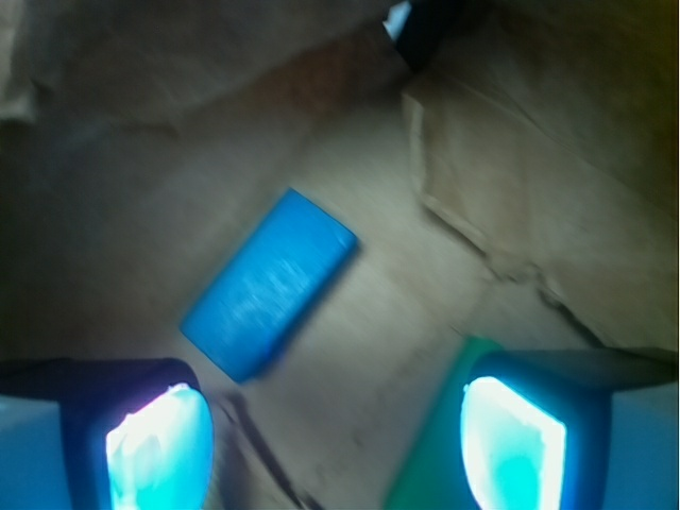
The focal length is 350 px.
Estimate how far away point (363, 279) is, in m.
0.125
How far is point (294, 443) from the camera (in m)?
0.115
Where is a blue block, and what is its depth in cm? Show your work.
Pixel: (239, 323)
Endpoints: (211, 360), (325, 213)
Apparent size = √((325 - 211)² + (360 - 213)²) = 186 px
Physical size ≈ 6.0 cm
Depth = focal length × physical size / apparent size = 350 × 6.0 / 186 = 11.3 cm
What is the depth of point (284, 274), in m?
0.115
